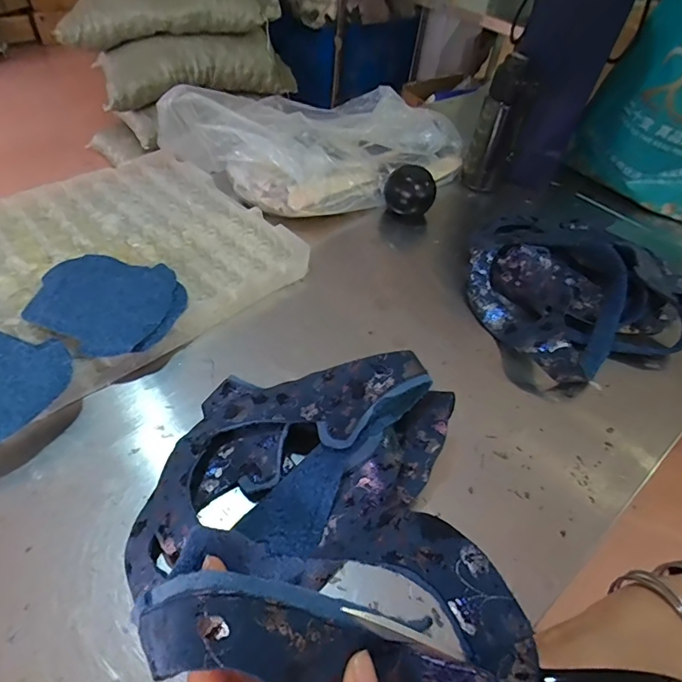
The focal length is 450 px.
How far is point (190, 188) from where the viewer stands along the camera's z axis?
73.3 centimetres

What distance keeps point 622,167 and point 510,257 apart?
473 mm

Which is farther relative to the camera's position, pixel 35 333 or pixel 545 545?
pixel 35 333

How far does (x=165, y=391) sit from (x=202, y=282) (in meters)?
0.16

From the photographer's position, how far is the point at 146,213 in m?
0.68

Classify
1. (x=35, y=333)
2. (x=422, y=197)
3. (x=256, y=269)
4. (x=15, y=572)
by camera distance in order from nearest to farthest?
(x=15, y=572)
(x=35, y=333)
(x=256, y=269)
(x=422, y=197)

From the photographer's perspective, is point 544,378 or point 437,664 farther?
point 544,378

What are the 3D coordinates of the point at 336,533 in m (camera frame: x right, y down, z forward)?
(-0.004, 0.164, 0.387)

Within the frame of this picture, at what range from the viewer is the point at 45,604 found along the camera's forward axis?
13.70 inches

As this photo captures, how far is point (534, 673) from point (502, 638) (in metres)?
0.02

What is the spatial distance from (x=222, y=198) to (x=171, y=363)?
32.8 centimetres

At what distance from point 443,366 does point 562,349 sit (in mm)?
137

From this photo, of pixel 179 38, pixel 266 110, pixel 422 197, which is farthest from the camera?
pixel 179 38

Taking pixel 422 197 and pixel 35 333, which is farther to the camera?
pixel 422 197

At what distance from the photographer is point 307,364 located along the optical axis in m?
0.54

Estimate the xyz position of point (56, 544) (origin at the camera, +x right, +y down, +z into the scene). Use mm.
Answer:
(-235, 168, 375)

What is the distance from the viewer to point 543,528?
1.379ft

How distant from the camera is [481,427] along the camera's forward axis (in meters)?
0.49

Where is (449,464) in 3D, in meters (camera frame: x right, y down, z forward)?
(0.107, 0.123, 0.451)

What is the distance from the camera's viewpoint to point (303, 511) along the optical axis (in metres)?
0.39

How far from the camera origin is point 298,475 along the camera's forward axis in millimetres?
410

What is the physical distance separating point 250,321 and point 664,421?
2.955 ft

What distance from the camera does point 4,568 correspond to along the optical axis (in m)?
0.36
